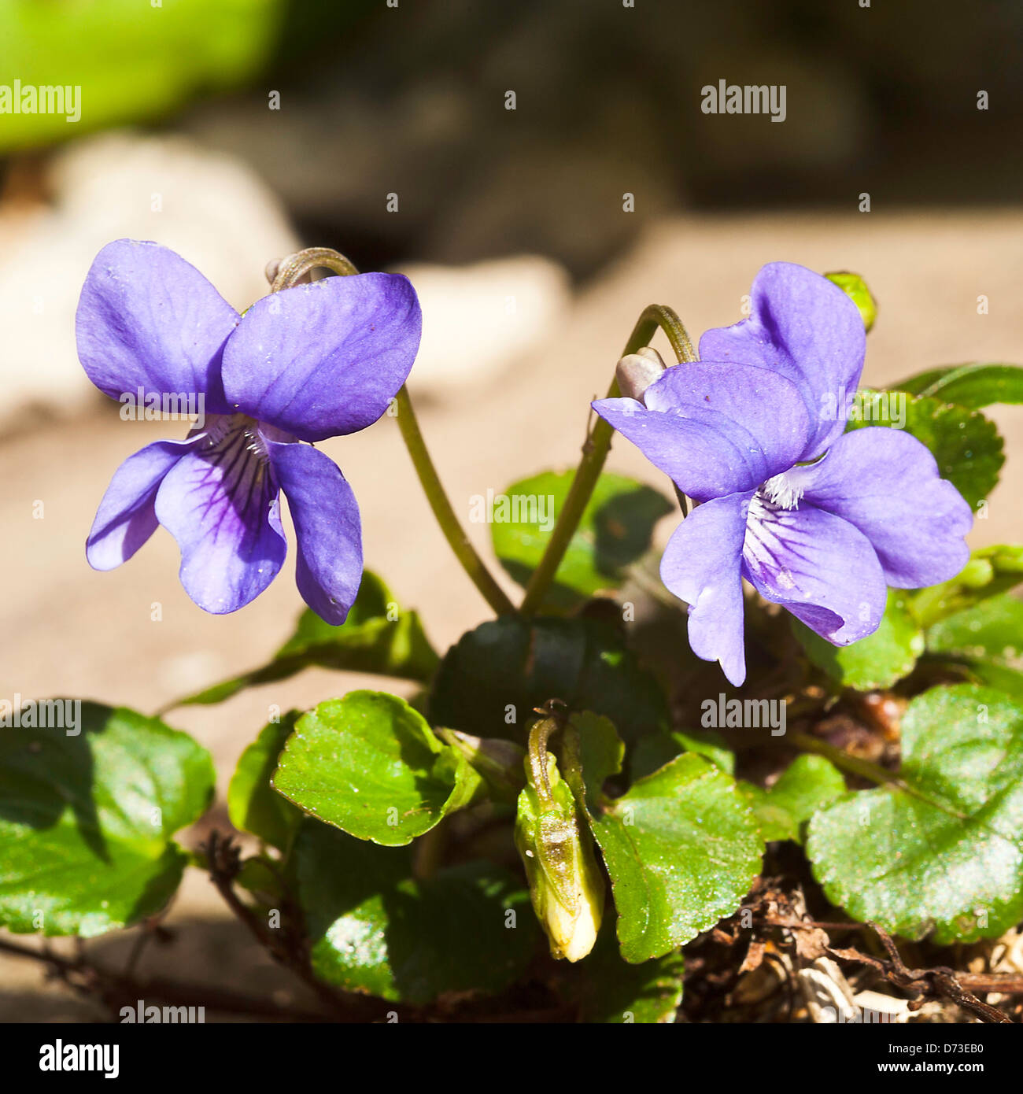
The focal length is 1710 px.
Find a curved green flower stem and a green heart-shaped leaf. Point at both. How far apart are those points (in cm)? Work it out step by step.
Curved green flower stem: pixel (408, 431), depth ≈ 9.2 cm
Green heart-shaped leaf: pixel (666, 841), depth ≈ 8.8 cm
Offset across the image ≈ 2.5 cm
Depth offset = 9.2 - 8.8 = 0.4 cm
Straight-line distance = √(offset across the image² + depth offset²) = √(2.5² + 0.4²) = 2.5 cm
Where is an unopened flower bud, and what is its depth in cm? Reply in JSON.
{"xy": [557, 858], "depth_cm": 8.2}
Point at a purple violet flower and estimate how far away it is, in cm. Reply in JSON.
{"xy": [790, 476], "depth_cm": 8.3}
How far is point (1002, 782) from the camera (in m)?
0.09
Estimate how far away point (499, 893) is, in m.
0.10
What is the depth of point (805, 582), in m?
0.08
